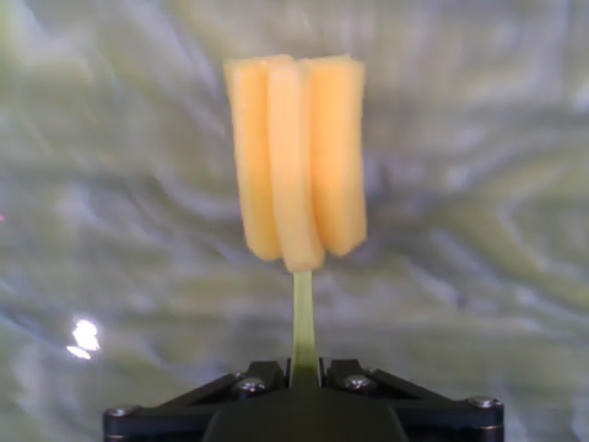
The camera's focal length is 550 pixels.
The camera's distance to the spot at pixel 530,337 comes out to 28.5 centimetres.
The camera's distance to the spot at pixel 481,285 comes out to 26.8 centimetres.
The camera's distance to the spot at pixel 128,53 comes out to 21.5 centimetres.
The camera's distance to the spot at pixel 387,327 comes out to 28.9 centimetres.
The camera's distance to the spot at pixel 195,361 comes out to 31.4 centimetres.
